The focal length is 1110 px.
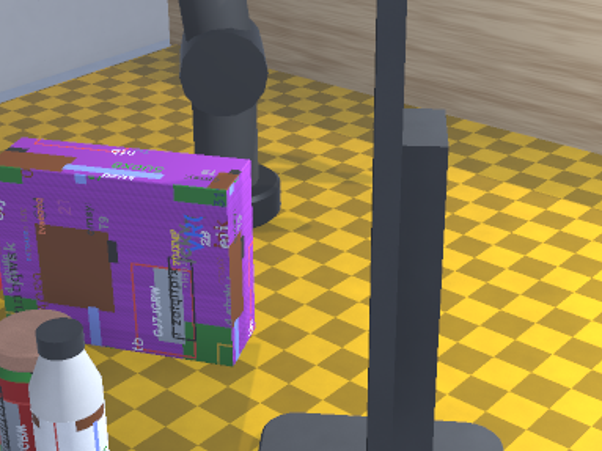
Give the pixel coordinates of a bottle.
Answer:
(69, 423)

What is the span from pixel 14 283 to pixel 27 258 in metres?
0.030

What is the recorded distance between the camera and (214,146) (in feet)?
3.565

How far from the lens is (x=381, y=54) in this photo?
12.22 inches

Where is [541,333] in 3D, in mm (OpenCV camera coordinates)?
(199, 90, 937)

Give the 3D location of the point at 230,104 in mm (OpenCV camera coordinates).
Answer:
(-68, -116, 1051)

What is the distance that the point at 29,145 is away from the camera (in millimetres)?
903

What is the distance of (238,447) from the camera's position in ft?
2.626

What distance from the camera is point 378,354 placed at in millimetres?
355

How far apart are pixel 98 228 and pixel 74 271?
48mm

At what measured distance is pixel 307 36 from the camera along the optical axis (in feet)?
4.909

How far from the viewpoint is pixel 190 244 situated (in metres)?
0.850

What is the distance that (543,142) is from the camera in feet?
4.299
